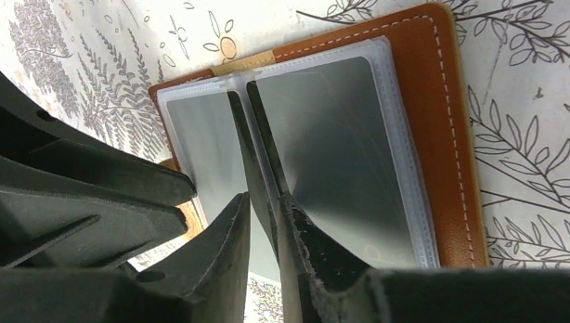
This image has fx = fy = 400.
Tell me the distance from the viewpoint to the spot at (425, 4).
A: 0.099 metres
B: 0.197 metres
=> A
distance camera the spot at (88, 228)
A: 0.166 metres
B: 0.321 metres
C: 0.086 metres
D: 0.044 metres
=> A
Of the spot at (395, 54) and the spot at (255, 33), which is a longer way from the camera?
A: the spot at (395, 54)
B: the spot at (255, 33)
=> B
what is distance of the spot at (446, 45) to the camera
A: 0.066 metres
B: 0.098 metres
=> B
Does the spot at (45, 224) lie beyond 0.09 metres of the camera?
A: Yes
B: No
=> A
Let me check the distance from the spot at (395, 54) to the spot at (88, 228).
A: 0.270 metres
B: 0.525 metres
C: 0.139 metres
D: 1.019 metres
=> C
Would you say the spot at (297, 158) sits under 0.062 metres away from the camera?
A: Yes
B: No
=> B
